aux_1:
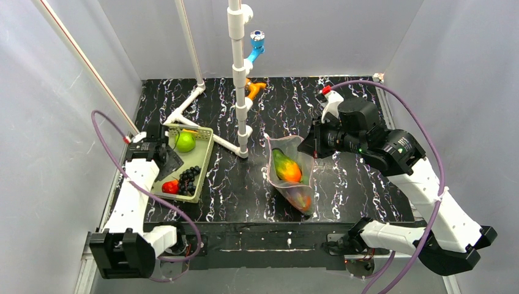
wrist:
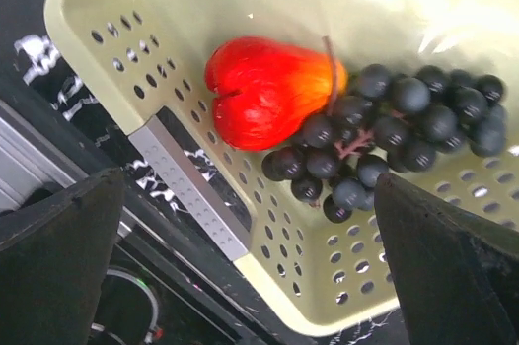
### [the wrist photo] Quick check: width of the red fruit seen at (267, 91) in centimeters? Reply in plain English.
6.1 cm wide.

